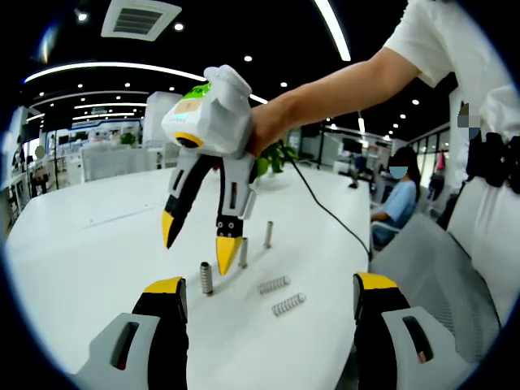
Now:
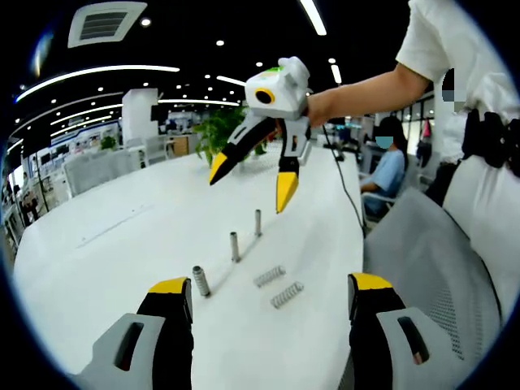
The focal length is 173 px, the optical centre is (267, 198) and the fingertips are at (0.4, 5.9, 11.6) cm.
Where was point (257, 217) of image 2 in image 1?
[268, 229]
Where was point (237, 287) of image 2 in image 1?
[240, 291]
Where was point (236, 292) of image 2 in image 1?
[238, 295]
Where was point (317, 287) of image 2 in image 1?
[319, 299]
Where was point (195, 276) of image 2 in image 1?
[202, 272]
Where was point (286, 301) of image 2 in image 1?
[288, 310]
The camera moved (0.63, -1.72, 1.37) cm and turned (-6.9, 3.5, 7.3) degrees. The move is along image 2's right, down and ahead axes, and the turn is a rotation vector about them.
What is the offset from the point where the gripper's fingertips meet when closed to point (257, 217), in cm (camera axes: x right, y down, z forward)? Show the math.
Match in image 1: (268, 229)
Lens distortion: too large to triangulate
Depth: about 33.7 cm
Right of the camera = (x - centre x) * depth / focal length = (257 - 267) * 33.7 / 173 = -1.9 cm
Down from the camera = (y - centre y) * depth / focal length = (217 - 198) * 33.7 / 173 = 3.7 cm
From the fingertips = (right, down, depth) - fingertips = (-1.9, 3.7, 33.7) - (0.4, 5.9, 11.6) = (-2.3, -2.2, 22.1) cm
Between the fingers? no
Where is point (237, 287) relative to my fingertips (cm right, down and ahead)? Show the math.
Match in image 1: (240, 291)
Lens distortion: large, but it mostly cancels out here
With the camera's turn undone = (240, 291) rotated by (6.9, -3.5, -7.3) degrees = (241, 270)
Parallax in y = 270 - 287 = -17 px
Pixels from centre = 270 - 198 = 72 px
Depth = (focal length * move down - pixels from centre * move ahead) / parallax = (173 * (-1.72) - 72 * 1.37) / (-17) = (-297.56 - 98.64) / (-17) = -396.2 / (-17) = 23.3 cm
Right of the camera: about -4.5 cm
Down from the camera: about 13.3 cm
From the fingertips = (right, down, depth) - fingertips = (-4.5, 13.3, 23.3) - (0.4, 5.9, 11.6) = (-4.9, 7.4, 11.7) cm
Between the fingers? no
